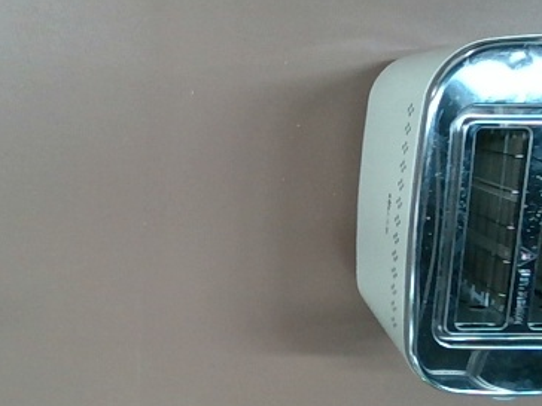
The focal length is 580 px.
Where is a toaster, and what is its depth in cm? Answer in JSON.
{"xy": [505, 146], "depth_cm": 39.4}
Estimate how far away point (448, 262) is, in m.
0.394
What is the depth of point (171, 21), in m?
0.528
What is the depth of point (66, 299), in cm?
58.7
